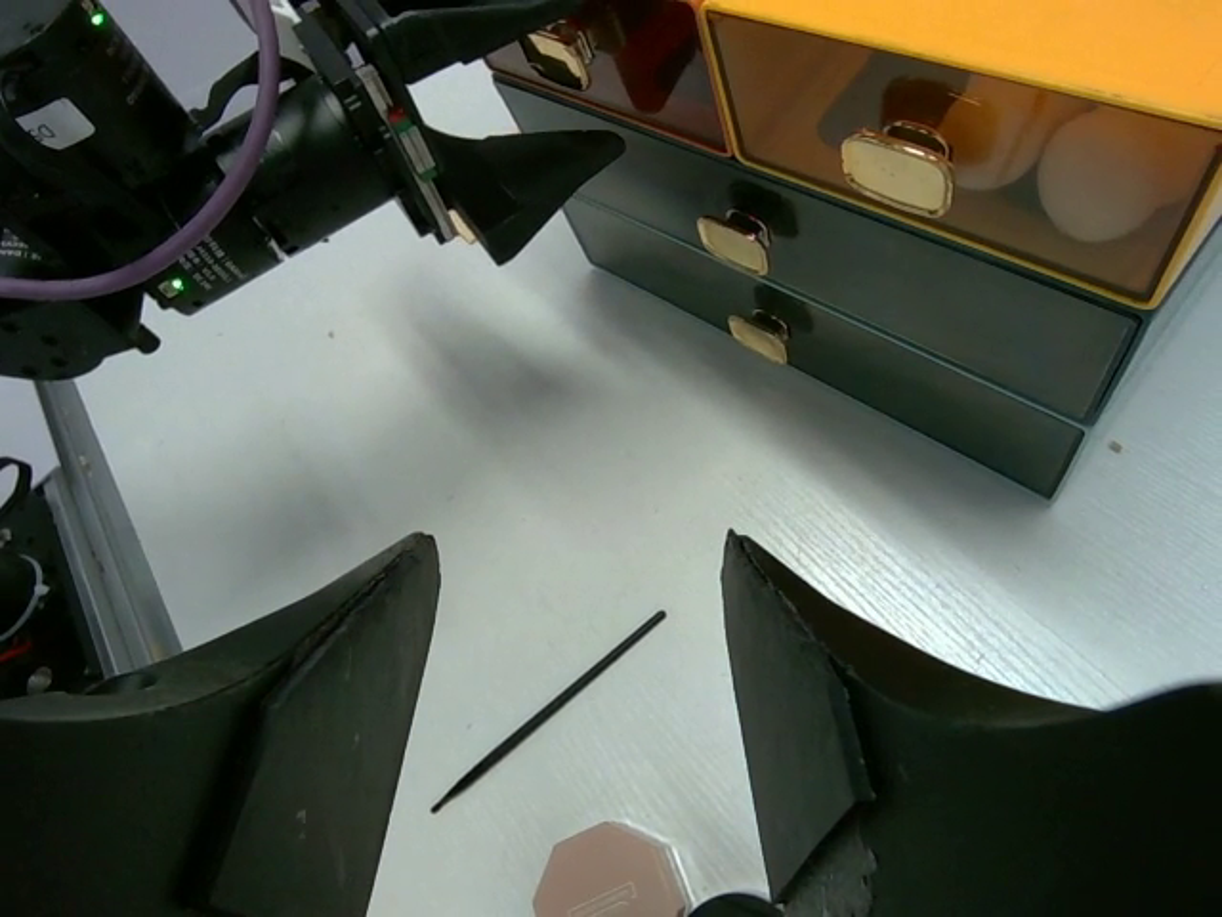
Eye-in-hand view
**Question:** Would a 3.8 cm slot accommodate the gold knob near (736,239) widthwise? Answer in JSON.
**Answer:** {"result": true}

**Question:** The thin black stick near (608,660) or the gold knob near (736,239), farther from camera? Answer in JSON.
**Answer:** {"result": "thin black stick"}

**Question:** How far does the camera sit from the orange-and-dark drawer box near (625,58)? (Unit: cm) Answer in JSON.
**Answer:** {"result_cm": 30}

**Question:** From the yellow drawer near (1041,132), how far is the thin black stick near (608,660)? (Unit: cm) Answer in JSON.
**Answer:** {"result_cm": 30}

